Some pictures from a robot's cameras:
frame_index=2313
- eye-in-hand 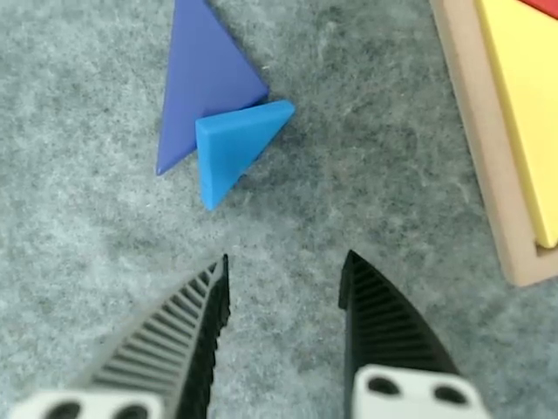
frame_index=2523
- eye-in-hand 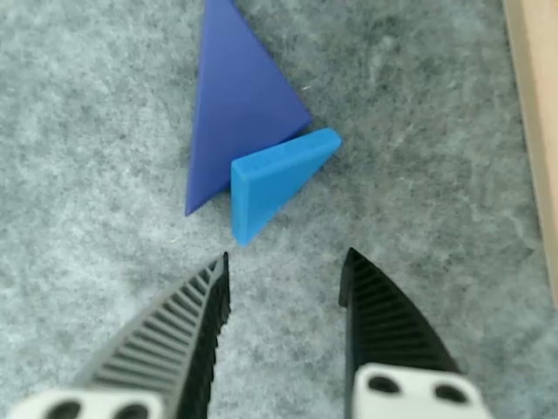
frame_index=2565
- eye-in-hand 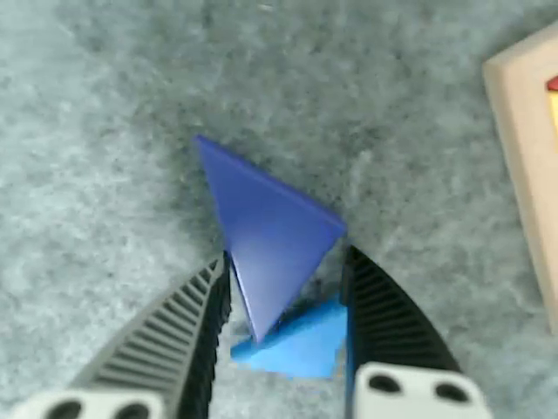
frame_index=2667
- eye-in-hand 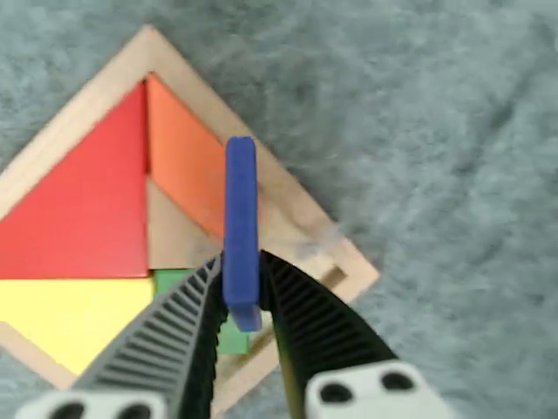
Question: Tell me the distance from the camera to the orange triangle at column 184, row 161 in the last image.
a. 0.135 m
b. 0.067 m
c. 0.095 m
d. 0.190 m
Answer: a

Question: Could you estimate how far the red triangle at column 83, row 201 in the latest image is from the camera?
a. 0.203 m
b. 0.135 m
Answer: b

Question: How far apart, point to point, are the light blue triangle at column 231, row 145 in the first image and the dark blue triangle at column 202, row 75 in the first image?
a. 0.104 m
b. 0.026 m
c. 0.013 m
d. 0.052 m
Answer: b

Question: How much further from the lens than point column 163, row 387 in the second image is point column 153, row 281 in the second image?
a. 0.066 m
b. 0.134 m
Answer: a

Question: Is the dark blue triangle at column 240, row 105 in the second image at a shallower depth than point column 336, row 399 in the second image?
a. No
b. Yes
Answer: b

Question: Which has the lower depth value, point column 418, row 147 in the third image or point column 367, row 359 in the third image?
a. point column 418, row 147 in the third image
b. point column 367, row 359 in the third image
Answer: b

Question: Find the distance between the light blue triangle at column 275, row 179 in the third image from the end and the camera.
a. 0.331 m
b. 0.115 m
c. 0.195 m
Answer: b

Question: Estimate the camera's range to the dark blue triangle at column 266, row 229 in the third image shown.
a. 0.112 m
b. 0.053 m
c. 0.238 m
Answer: a

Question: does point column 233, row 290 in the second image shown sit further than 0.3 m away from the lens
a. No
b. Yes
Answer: a

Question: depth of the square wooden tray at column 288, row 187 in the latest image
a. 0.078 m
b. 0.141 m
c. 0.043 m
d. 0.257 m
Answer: b

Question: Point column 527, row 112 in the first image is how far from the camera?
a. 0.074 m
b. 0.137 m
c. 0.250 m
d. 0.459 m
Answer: b

